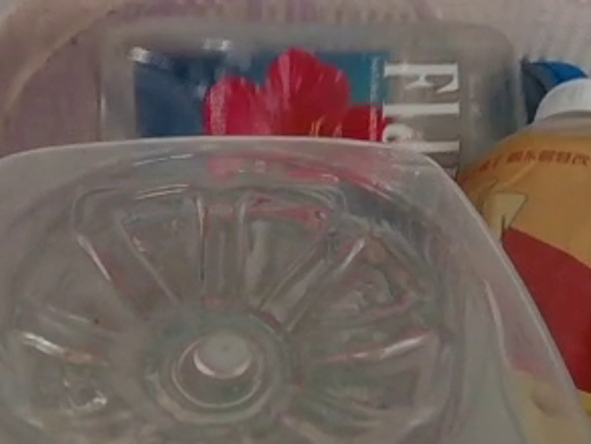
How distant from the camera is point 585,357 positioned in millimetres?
165

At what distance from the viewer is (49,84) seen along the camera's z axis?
208 millimetres

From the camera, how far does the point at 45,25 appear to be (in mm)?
200

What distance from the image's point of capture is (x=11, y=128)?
197mm

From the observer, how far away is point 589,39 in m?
0.26

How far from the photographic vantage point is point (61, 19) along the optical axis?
20.4 centimetres

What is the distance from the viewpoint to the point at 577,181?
7.40 inches

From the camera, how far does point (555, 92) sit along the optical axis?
238 millimetres

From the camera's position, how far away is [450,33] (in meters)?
0.26
